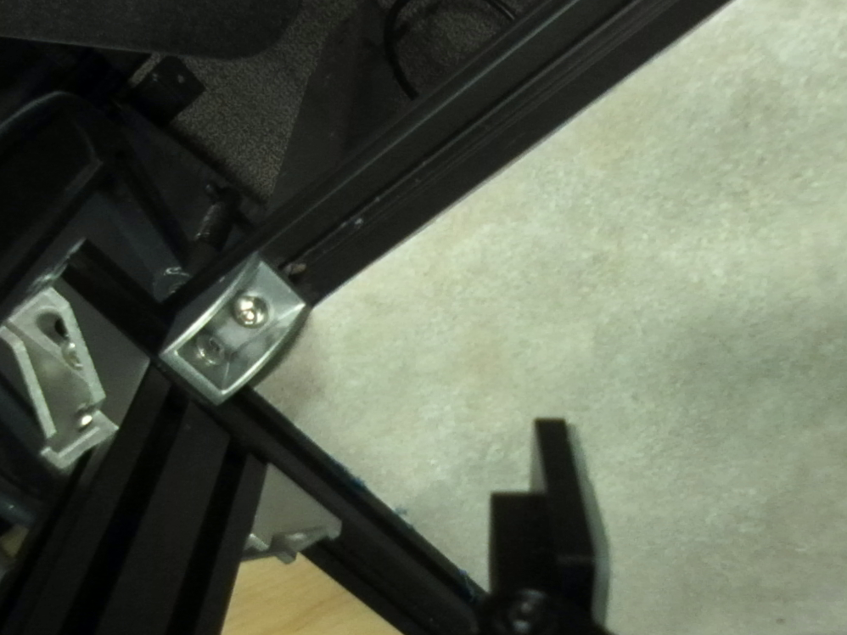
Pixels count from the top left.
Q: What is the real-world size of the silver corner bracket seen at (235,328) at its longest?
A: Looks like 35 millimeters.
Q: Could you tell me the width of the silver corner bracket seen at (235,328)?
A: 23 millimeters wide.
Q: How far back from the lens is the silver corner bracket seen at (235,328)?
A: Maybe 226 millimeters.
